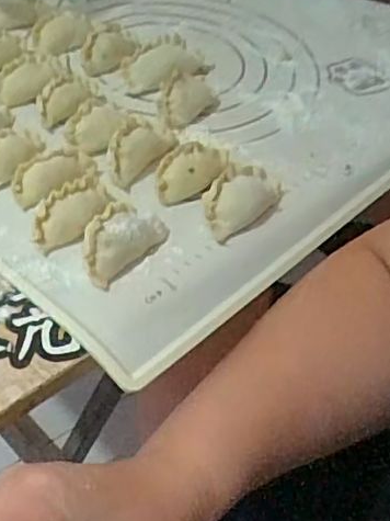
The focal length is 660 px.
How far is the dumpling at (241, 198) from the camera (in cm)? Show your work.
Opposite edges: (213, 237), (278, 182)
Real size ≈ 5.0 cm
Size in pixels = sqrt((278 - 213)^2 + (237 - 182)^2) = 85 px
Depth = focal length * real size / size in pixels = 660 * 5.0 / 85 = 38.8 cm
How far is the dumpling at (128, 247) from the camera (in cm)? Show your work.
Opposite edges: (88, 274), (158, 217)
Real size ≈ 5.0 cm
Size in pixels = sqrt((158 - 88)^2 + (274 - 217)^2) = 90 px
Depth = focal length * real size / size in pixels = 660 * 5.0 / 90 = 36.7 cm
